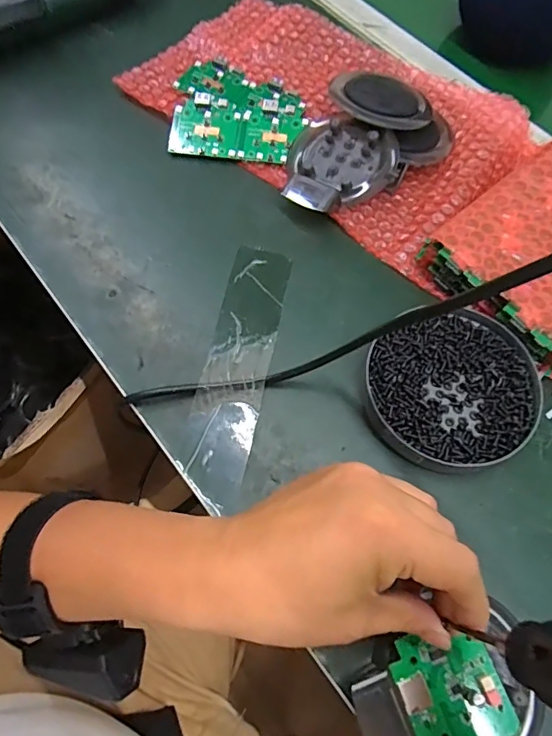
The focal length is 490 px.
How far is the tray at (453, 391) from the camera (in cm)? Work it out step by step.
Endpoints: (365, 392), (543, 392)
Actual size ≈ 12.1 cm
Size in pixels = 543 - 365 = 178 px
Distance = focal length * actual size / size in pixels = 490 * 12.1 / 178 = 33.3 cm
